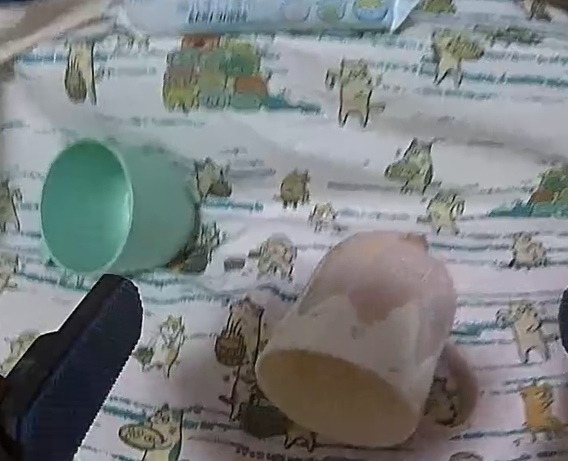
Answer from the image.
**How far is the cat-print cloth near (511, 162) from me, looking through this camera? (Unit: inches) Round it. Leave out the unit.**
14

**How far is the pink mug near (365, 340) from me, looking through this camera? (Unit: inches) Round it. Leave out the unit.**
8

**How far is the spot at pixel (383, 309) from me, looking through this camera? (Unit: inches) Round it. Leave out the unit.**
9

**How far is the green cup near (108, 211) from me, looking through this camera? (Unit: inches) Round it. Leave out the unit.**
14

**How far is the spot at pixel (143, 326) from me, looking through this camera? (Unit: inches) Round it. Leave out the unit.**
13

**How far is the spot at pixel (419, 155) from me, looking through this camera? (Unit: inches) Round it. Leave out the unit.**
14

